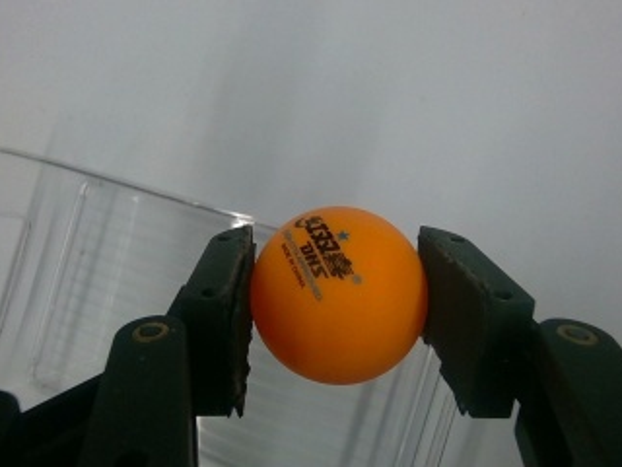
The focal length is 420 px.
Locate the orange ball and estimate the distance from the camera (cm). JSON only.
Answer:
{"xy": [341, 294], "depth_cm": 7.4}

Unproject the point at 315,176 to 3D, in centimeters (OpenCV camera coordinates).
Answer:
(0.3, -3.6, 26.4)

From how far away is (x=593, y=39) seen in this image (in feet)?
0.782

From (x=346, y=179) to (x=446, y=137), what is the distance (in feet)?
0.207

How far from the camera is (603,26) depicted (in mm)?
238

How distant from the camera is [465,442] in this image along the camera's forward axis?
0.240 m

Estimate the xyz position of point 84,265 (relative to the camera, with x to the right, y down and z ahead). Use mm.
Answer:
(-159, 22, 290)

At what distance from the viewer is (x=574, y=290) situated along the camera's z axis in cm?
23.4

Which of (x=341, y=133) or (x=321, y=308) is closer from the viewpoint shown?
(x=321, y=308)

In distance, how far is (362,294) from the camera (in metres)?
0.074

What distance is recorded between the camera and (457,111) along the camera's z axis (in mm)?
250

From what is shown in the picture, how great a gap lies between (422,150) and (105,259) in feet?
0.727

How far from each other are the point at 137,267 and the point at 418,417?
0.663ft

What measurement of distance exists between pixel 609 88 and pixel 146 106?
284mm

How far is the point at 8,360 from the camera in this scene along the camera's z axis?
30.0cm

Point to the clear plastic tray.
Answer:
[34, 290]

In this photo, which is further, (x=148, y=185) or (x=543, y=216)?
(x=148, y=185)

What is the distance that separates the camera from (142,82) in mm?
290
